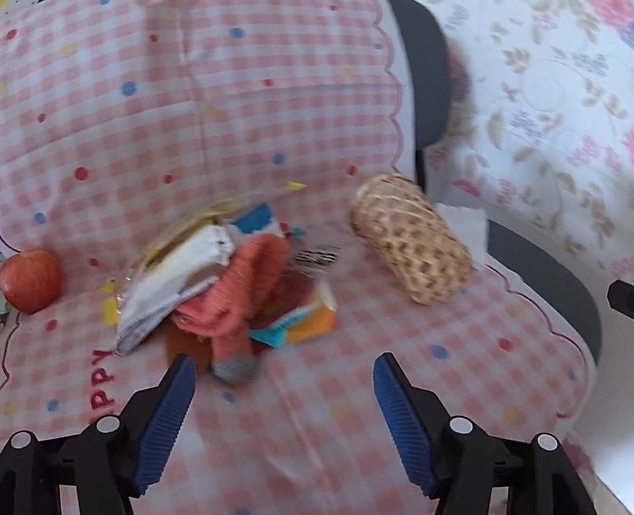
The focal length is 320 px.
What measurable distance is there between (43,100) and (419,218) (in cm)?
39.5

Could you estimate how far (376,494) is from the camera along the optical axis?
0.492ft

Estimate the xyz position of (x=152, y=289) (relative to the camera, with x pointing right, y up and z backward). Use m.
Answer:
(-0.131, -0.024, -0.233)

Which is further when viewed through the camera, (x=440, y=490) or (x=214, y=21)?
(x=214, y=21)

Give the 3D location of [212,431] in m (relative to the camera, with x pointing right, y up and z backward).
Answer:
(-0.060, -0.103, -0.165)

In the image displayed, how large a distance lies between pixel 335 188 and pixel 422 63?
243 mm

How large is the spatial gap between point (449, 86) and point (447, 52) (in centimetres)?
6.3

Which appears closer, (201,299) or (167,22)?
(201,299)

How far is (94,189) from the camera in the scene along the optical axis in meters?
0.27

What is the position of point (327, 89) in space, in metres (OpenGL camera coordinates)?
(0.018, 0.209, -0.363)

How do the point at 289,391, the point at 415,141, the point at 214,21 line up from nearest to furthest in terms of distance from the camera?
the point at 289,391
the point at 214,21
the point at 415,141

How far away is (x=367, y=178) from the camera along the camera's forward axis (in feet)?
1.48

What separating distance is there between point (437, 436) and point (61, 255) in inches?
15.96

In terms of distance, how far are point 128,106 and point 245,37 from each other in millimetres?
150

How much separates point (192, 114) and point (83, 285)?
0.752ft

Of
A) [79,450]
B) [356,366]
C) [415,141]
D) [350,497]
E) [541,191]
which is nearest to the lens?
[79,450]

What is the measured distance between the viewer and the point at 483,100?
56.2cm

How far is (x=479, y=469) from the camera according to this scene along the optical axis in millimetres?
54

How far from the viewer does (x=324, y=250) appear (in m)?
0.29

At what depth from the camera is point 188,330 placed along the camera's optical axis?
21.6 centimetres

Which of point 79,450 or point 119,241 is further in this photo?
point 119,241

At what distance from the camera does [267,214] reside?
29.8 centimetres

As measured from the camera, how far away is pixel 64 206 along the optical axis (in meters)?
0.27
